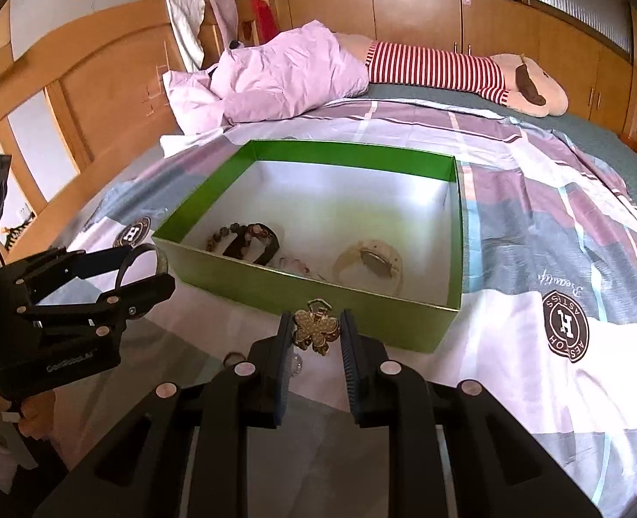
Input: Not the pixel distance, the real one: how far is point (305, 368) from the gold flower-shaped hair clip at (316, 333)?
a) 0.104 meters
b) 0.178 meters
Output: a) 0.104 meters
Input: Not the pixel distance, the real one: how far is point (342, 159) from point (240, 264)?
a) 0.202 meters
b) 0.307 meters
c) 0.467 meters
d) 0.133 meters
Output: a) 0.202 meters
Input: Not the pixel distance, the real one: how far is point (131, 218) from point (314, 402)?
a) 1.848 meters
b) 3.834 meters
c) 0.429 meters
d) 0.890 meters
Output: c) 0.429 meters
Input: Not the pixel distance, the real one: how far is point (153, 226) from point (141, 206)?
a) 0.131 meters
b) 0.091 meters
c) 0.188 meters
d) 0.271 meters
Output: b) 0.091 meters
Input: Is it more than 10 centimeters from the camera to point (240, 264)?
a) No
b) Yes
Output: b) Yes
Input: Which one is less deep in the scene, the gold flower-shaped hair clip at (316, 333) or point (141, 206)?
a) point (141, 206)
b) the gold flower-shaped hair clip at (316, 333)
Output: b) the gold flower-shaped hair clip at (316, 333)
